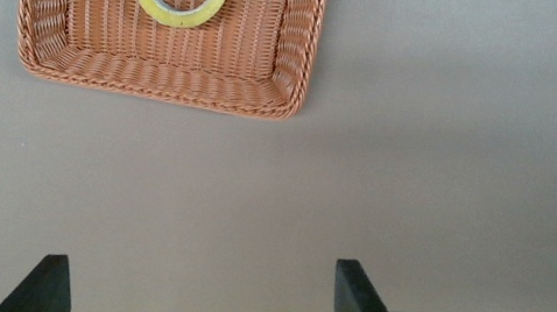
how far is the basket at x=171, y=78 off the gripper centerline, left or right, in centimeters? 6.6 centimeters to the left
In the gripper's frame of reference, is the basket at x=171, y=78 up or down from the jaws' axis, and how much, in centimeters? 7.0 centimeters up
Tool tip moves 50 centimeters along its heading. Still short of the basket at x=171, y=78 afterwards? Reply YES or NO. NO
